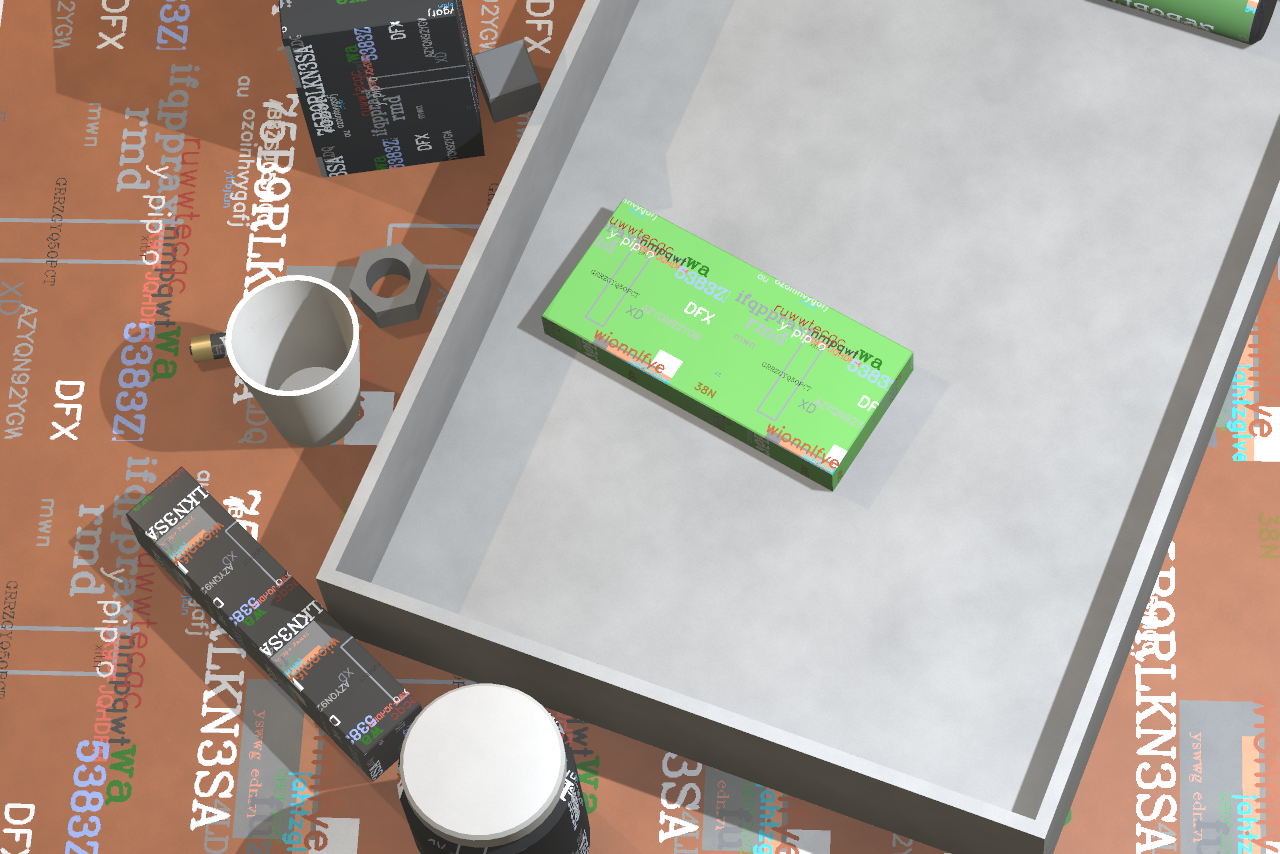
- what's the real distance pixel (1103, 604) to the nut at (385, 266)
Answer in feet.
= 1.4
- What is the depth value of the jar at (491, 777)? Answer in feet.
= 6.5
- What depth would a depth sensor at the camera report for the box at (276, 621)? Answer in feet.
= 6.9
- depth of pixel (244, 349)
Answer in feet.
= 7.1
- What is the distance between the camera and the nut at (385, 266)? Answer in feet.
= 7.3
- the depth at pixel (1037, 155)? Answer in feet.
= 7.4
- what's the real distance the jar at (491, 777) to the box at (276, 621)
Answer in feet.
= 0.6
